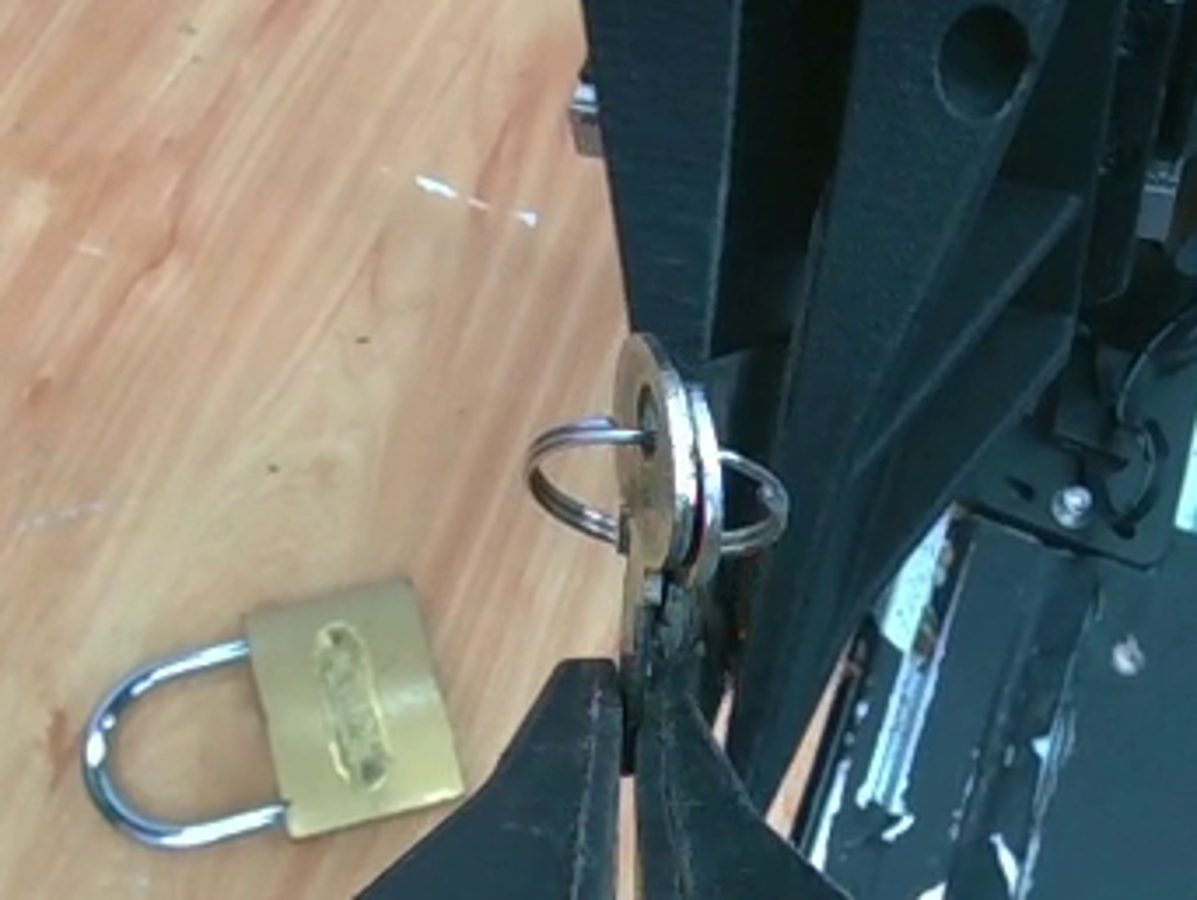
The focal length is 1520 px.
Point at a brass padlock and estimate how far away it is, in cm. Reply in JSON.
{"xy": [334, 649], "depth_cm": 42.7}
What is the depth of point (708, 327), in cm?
14.7
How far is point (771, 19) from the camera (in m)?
0.140
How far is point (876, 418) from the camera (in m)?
0.151
